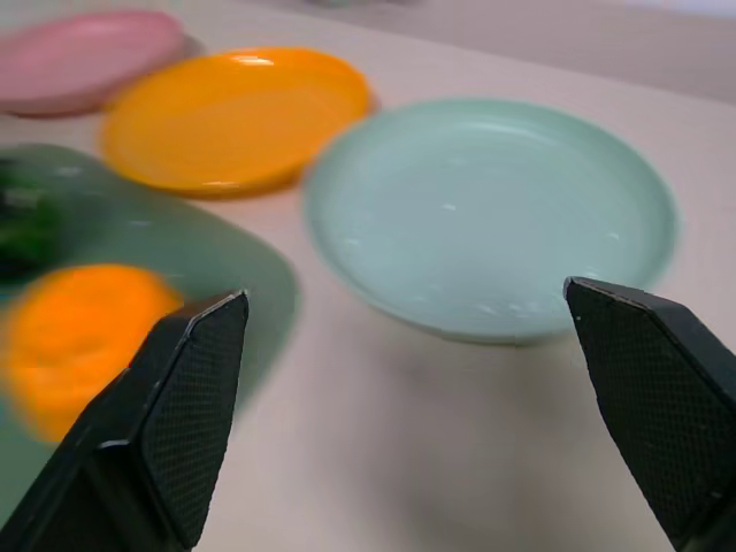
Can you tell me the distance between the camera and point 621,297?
0.08 metres

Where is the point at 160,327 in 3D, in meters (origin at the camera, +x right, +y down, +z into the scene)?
(-0.032, 0.008, 0.073)

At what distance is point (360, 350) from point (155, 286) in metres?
0.09

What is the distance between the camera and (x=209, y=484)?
2.95 inches

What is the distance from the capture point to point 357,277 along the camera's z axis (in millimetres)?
228

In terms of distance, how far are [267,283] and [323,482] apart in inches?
4.13

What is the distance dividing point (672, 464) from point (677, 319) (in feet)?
0.07

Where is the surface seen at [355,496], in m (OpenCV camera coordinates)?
(-0.002, 0.080, 0.163)

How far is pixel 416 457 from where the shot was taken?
0.556 feet

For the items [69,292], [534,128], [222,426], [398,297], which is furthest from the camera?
[534,128]

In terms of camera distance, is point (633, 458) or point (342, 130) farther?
point (342, 130)

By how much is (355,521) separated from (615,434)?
105mm

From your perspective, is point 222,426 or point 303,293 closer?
point 222,426

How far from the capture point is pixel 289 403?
0.19 meters

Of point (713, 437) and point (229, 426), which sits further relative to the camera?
point (229, 426)

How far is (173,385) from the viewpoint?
6.4 centimetres

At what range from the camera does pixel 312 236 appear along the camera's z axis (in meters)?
0.24

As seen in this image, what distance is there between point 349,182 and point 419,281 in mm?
87

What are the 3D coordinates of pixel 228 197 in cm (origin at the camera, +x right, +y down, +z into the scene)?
(-8.4, -4.9, 28.5)

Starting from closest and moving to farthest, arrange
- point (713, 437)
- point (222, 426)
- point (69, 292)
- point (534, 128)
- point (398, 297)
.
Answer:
1. point (713, 437)
2. point (222, 426)
3. point (69, 292)
4. point (398, 297)
5. point (534, 128)

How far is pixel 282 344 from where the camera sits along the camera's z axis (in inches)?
8.26

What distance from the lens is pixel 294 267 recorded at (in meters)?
0.24

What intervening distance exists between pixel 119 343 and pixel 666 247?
0.789 ft
